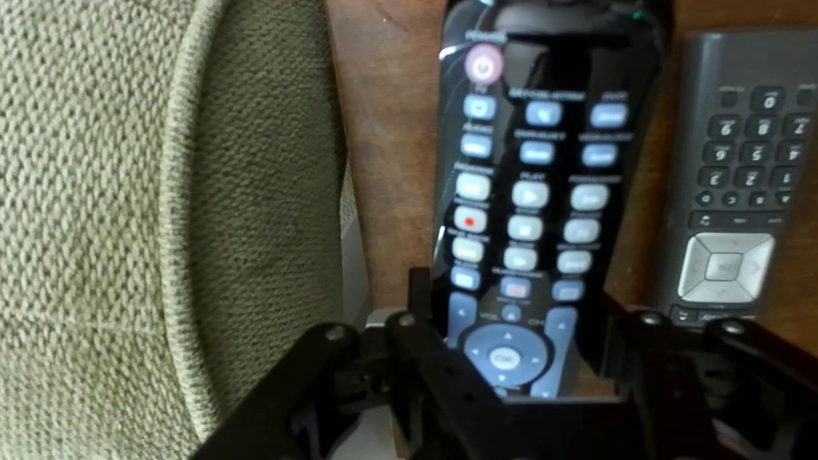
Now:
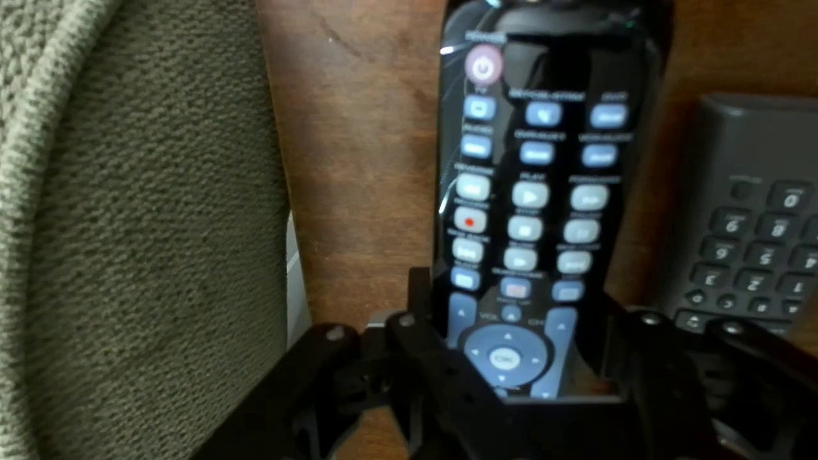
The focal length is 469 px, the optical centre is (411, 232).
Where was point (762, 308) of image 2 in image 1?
[760, 200]
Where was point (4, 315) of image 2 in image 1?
[180, 207]
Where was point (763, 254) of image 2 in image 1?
[754, 151]
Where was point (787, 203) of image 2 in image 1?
[767, 104]
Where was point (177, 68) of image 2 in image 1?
[271, 43]
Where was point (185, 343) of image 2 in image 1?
[285, 267]
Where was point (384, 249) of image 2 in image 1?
[432, 200]
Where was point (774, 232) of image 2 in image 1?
[760, 131]
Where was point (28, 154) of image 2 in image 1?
[190, 89]
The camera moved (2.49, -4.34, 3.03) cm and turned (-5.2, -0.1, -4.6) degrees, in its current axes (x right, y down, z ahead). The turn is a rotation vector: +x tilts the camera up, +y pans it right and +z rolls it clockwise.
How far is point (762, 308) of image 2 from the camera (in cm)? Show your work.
In image 1: (760, 200)
Lens distortion: small
With the camera's turn undone = (760, 200) rotated by (5.2, 0.1, 4.6) degrees = (767, 185)
Parallax in y = 185 - 308 = -123 px
Pixels from centre = 185 - 232 = -47 px
Depth = (focal length * move down - pixels from centre * move ahead) / parallax = (469 * (-4.34) - (-47) * 3.03) / (-123) = (-2035.46 - (-142.41)) / (-123) = -1893.05 / (-123) = 15.4 cm
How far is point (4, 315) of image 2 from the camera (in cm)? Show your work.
In image 1: (180, 207)
Lens distortion: small
With the camera's turn undone = (180, 207) rotated by (5.2, 0.1, 4.6) degrees = (183, 145)
Parallax in x = 183 - 4 = 179 px
Pixels from centre = 183 - 411 = -228 px
Depth = (focal length * move right - pixels from centre * move ahead) / parallax = (469 * 2.49 - (-228) * 3.03) / 179 = (1167.81 - (-690.84)) / 179 = 1858.65 / 179 = 10.4 cm
